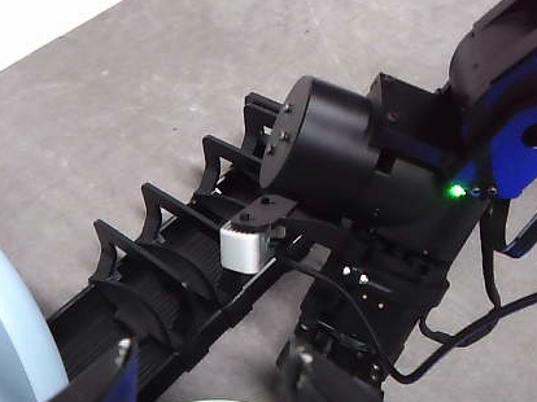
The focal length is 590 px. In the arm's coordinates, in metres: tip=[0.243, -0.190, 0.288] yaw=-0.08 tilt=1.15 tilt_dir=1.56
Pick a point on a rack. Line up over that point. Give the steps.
Rack: at (178, 280)
Going straight down, the gripper lands: below the image
Offset right in the image ≈ -0.058 m
Offset up in the image ≈ 0.209 m
Image right, in the arm's axes = (cos(yaw), sin(yaw)) = (cos(-0.08), sin(-0.08)) = (0.997, -0.080)
Image up, in the arm's axes = (-sin(yaw), cos(yaw)) = (0.080, 0.997)
Move = offset right × image right + offset up × image up = -0.058 × (0.997, -0.080) + 0.209 × (0.080, 0.997) = (-0.041, 0.213) m
New position = tip + move = (0.243, -0.190) + (-0.041, 0.213) = (0.202, 0.023) m
Length of the move = √((-0.041)² + 0.213²) = 0.217 m
Lined up already (within 0.02 m)? 0.217 ≥ 0.02, so no
